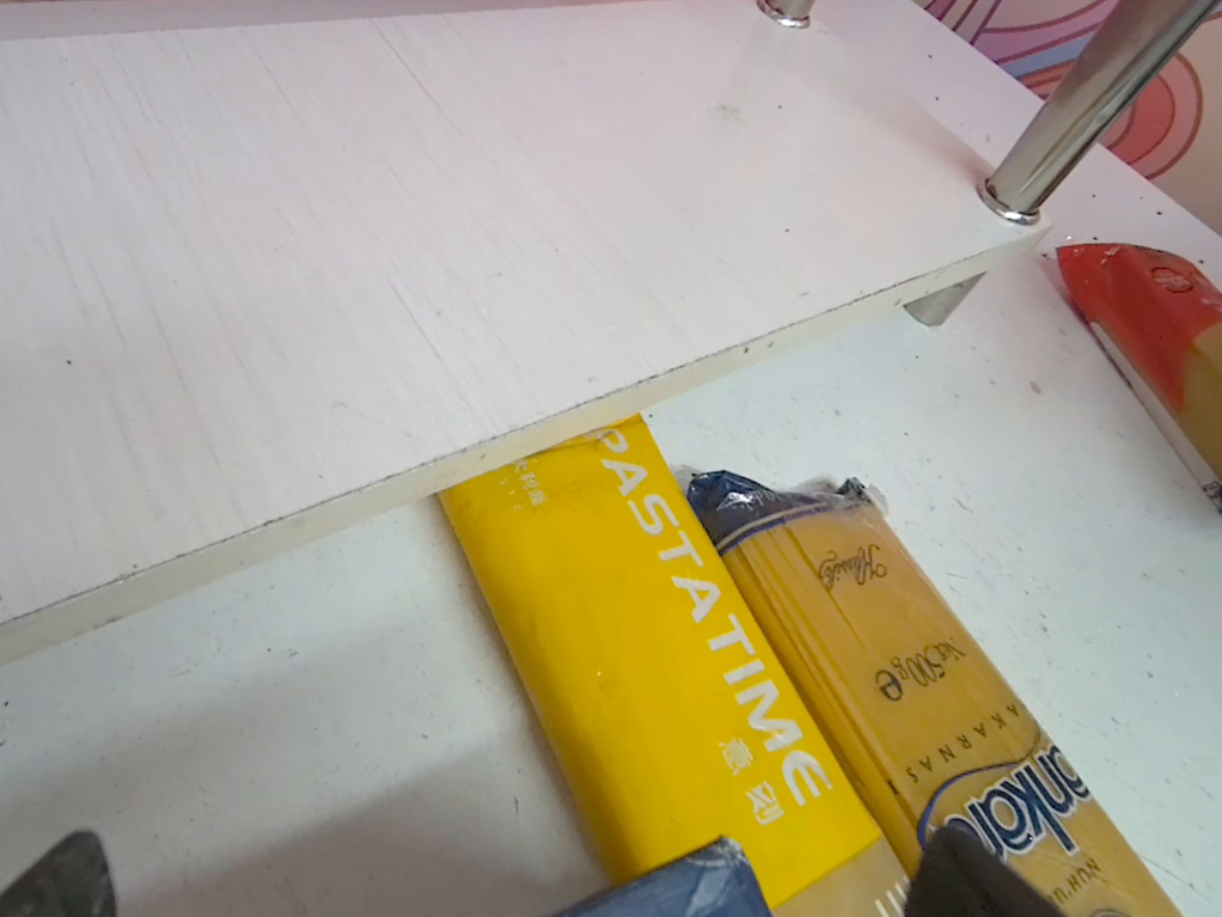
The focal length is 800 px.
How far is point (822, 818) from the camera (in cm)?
22.1
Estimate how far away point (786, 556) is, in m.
0.272
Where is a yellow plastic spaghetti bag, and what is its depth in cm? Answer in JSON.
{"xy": [686, 743], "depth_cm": 22.2}
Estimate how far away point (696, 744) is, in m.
0.223
